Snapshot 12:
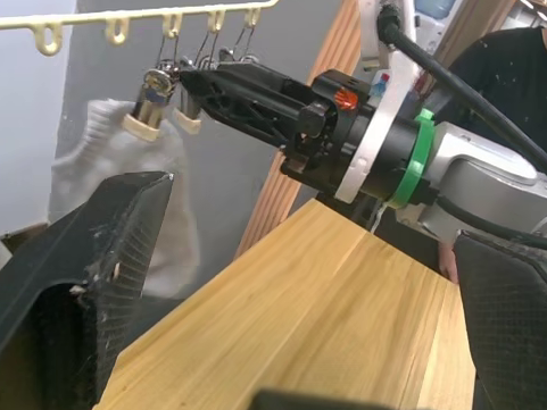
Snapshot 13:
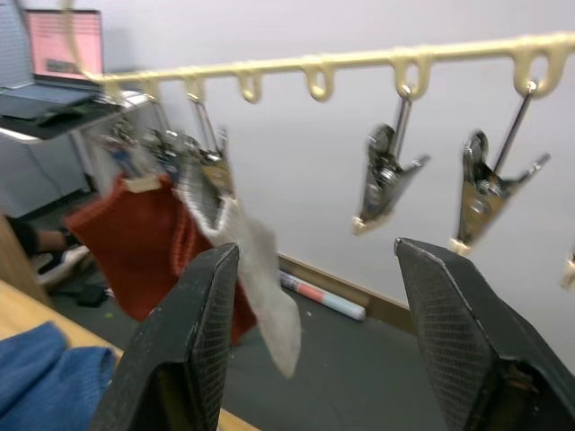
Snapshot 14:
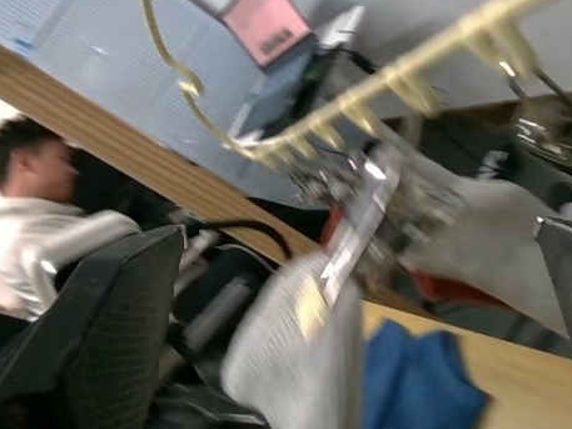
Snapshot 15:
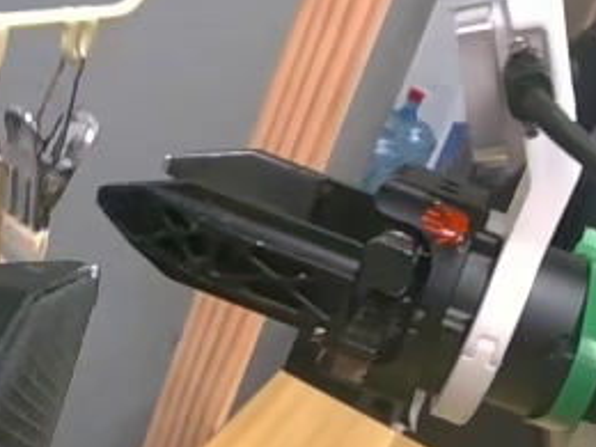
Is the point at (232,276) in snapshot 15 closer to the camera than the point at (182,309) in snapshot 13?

no

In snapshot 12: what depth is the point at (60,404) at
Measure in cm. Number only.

7.0

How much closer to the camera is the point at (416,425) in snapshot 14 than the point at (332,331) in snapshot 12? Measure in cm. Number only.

7.1

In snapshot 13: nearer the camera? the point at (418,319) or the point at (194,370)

point at (194,370)

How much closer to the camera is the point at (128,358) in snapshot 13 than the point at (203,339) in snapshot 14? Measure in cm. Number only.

14.4

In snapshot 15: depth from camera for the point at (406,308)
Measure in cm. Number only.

22.6

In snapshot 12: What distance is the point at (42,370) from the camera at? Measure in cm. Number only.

6.5

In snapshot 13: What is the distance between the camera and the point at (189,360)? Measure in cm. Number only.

6.0

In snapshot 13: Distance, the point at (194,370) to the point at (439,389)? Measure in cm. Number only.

5.2

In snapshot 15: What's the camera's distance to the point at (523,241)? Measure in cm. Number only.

22.4

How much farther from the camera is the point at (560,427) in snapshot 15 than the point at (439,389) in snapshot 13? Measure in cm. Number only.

16.4

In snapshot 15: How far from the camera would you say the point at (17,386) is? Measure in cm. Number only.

7.4

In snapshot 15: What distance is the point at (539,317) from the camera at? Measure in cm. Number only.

23.0

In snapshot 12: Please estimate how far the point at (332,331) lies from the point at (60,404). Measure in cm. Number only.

45.9

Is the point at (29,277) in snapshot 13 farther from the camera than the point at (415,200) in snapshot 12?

yes

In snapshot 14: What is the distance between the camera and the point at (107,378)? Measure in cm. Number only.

6.9

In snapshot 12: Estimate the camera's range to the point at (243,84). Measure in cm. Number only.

22.2

